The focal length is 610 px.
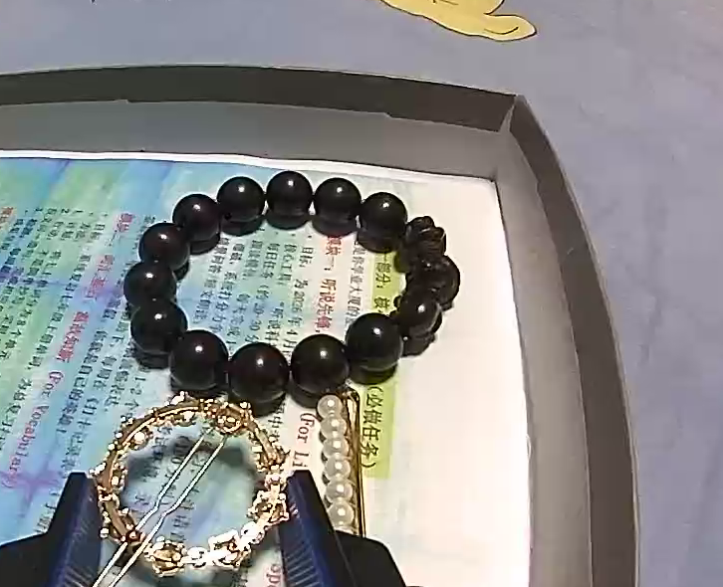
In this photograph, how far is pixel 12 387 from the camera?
0.138 metres

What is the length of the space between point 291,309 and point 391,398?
0.122 ft

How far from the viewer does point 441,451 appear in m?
0.140

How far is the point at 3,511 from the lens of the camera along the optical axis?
4.54 inches

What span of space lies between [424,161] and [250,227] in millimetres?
64

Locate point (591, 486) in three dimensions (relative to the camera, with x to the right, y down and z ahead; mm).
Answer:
(48, 36, 113)

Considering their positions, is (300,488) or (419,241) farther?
(419,241)

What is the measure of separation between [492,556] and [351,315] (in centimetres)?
7.3

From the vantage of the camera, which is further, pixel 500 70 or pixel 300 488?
pixel 500 70

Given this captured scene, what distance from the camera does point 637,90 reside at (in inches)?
11.30

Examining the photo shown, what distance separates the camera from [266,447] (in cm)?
12.8

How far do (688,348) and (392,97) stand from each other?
121 mm

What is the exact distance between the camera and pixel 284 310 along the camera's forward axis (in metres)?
0.163

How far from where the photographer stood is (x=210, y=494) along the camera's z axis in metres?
0.126

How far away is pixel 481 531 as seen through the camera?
127 mm

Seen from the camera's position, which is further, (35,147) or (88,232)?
(35,147)

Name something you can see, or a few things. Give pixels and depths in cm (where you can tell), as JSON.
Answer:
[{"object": "blue cartoon-print bedspread", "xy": [721, 109]}, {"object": "round gold hair clip", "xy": [193, 483], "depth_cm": 12.8}, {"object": "shallow grey tray", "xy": [557, 209], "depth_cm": 16.0}]

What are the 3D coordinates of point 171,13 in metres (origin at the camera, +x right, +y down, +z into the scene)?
(-0.093, -0.153, 0.295)
